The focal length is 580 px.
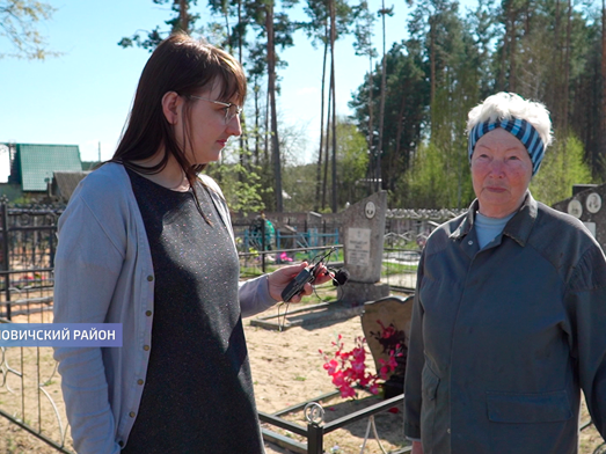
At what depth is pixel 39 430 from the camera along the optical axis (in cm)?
443

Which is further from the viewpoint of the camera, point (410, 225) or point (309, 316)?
point (410, 225)

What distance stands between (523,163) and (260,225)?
48.1ft

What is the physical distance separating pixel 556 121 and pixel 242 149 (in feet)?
67.0

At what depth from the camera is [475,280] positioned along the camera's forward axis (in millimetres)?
1699

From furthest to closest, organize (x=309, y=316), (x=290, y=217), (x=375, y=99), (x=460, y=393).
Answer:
(x=375, y=99)
(x=290, y=217)
(x=309, y=316)
(x=460, y=393)

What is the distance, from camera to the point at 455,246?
6.03ft

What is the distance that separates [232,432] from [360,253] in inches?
340

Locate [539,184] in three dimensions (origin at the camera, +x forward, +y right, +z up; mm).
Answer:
(22347, 9343, 1673)

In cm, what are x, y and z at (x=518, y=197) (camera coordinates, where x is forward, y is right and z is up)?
(178, 68, 9)

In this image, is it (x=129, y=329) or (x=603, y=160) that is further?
(x=603, y=160)

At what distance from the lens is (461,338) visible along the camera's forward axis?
5.51 feet

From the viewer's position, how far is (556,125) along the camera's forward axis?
98.3 ft

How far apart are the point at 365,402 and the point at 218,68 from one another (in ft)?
13.8

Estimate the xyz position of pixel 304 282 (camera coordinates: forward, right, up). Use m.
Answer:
(1.88, 0.00, -0.18)

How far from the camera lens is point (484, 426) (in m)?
1.63

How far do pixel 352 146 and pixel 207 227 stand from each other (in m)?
42.0

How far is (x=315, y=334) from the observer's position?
8172mm

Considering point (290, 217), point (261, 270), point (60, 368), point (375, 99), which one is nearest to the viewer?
point (60, 368)

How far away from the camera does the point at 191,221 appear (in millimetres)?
1586

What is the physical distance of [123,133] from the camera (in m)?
1.59

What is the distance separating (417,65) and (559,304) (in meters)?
39.1

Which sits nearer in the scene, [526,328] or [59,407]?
[526,328]
